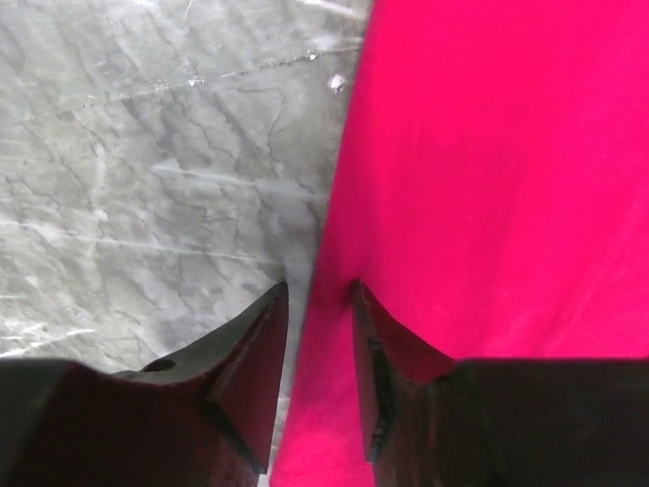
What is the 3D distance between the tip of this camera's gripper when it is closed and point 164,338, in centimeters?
6.4

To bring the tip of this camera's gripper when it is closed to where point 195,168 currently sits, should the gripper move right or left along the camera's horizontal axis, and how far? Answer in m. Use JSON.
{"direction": "left", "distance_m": 0.037}

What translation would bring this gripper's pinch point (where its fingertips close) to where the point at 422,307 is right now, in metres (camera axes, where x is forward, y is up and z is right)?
(0.007, -0.008, 0.041)

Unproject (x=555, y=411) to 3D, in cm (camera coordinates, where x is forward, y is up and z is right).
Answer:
(3.1, -1.3, 1.8)

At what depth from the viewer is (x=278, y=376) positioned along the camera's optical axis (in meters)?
0.12

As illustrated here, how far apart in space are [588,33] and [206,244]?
0.13 metres

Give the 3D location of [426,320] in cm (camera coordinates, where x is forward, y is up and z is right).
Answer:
(16.0, -3.1, 3.8)

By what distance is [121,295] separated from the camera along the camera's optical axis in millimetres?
143

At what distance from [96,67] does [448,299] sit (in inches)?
5.39

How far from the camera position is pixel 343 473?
20.8 cm

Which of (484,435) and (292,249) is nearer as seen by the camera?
(484,435)

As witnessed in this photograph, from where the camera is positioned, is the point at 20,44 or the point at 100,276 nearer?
the point at 20,44

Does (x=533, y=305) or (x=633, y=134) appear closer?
(x=633, y=134)

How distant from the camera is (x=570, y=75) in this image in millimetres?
114

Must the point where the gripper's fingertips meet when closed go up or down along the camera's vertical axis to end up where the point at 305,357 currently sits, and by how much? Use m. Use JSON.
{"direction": "down", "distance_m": 0.030}

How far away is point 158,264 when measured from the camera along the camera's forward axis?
0.14 metres

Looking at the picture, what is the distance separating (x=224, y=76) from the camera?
0.11 metres

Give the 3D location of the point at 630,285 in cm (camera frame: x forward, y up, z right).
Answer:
(15.7, -1.8, 11.8)

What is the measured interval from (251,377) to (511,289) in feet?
0.36

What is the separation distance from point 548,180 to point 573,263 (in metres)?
0.04

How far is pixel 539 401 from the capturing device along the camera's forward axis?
0.03 metres

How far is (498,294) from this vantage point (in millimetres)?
154

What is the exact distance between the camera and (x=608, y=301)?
6.26 inches

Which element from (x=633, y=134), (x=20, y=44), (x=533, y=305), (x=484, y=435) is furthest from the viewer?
(x=533, y=305)

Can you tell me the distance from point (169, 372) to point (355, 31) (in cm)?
9.5

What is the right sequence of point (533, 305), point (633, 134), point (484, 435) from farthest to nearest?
point (533, 305), point (633, 134), point (484, 435)

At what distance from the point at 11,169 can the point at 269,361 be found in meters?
0.09
